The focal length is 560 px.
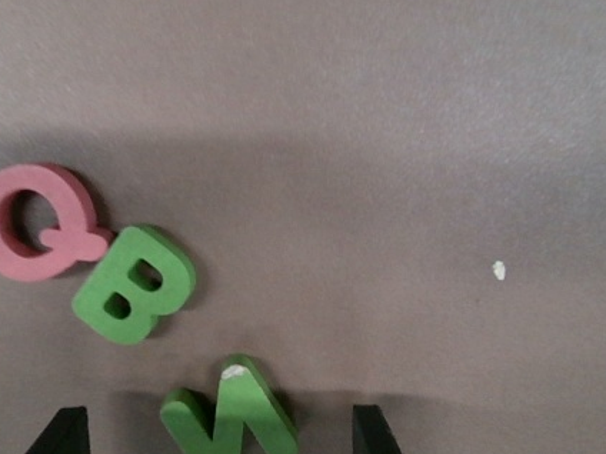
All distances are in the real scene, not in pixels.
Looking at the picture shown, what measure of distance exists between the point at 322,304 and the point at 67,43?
0.100m

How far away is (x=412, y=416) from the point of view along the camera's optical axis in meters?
0.160

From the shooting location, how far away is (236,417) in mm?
152

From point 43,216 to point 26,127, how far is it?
0.083 feet

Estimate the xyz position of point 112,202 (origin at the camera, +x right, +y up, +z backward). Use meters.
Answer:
(-0.053, 0.007, -0.151)

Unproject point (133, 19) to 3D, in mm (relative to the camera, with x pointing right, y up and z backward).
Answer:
(-45, 56, -144)

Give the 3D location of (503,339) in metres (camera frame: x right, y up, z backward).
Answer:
(0.055, -0.031, -0.157)

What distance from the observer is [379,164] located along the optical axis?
150 mm

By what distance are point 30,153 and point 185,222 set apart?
0.048 metres

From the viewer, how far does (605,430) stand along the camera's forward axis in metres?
0.161

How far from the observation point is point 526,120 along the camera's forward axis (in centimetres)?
14.8

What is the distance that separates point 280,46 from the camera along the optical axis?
14.5 cm

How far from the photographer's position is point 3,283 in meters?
0.154

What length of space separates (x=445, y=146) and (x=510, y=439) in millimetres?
85

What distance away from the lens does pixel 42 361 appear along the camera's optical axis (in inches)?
6.20

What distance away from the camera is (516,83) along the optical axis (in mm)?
147

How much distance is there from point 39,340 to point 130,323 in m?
0.032

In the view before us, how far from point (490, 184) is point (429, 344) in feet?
0.153
